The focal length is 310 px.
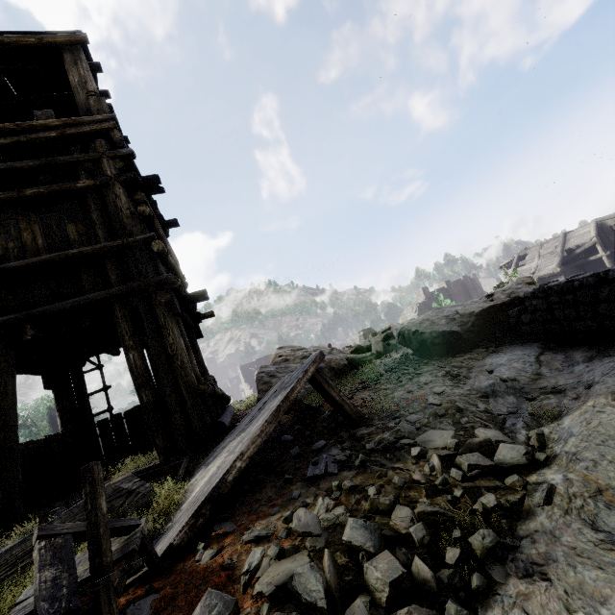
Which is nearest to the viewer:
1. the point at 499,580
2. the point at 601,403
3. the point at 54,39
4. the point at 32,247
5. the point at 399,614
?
the point at 399,614

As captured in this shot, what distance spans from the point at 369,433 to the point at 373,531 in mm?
1481

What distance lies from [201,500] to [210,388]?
3.23m

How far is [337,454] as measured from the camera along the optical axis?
2.71 metres

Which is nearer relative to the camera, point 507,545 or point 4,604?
point 507,545

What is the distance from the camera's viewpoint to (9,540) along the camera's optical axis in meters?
3.77

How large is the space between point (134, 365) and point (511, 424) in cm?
515

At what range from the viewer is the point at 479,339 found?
5461mm

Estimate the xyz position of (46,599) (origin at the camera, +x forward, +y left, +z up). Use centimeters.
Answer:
(122, 104, -116)

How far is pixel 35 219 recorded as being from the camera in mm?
5387

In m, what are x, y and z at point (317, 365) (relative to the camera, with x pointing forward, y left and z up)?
(3.26, -0.11, -0.62)

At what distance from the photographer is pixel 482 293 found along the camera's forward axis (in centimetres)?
4834

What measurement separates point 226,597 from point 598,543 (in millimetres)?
1517

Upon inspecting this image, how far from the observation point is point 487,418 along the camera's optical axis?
2885 mm

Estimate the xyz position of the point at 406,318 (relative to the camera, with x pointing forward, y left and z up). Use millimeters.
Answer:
(46188, -14939, -1660)

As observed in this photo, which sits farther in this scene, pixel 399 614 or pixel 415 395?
pixel 415 395

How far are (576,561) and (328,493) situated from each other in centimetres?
135

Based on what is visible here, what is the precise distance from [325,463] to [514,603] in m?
1.59

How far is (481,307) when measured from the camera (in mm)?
5504

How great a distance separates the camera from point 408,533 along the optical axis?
1570mm

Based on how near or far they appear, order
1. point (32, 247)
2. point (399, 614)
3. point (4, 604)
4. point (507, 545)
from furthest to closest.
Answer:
point (32, 247) → point (4, 604) → point (507, 545) → point (399, 614)

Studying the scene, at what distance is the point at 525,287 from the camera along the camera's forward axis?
247 inches

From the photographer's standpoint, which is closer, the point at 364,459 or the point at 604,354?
the point at 364,459
